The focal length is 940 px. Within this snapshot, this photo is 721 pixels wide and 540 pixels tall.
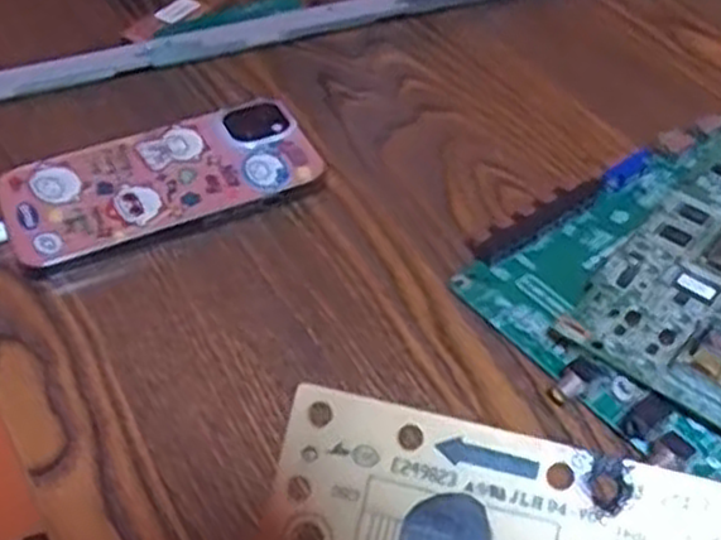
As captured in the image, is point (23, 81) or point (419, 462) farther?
point (23, 81)

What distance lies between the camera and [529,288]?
399 mm

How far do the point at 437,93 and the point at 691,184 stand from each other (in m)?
0.143

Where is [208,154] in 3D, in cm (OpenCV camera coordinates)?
(-7.2, -5.5, 45.0)

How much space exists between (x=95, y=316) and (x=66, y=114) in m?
0.172

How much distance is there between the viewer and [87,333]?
393mm

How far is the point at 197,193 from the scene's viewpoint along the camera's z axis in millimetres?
436

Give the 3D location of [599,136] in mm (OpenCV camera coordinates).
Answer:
(121, -68, 476)

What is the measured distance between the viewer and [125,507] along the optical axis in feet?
1.107

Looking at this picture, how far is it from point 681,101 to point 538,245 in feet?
0.474

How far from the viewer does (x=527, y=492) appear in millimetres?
147

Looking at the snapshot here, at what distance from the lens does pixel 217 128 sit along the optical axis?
0.463 meters

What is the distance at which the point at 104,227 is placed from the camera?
0.422m

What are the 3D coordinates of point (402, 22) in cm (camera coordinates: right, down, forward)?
(2.4, -14.3, 54.4)

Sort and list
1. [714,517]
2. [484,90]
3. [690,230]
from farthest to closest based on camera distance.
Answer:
[484,90], [690,230], [714,517]

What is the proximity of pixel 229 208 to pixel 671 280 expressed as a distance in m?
0.197

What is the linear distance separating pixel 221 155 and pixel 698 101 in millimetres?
251

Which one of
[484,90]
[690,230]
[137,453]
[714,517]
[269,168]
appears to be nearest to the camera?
[714,517]

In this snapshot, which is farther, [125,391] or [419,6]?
[419,6]

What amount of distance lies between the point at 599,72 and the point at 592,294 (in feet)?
0.595

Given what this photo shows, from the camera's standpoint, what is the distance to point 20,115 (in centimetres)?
52.0

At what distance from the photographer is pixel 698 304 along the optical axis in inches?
14.72

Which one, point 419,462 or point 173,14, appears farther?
point 173,14
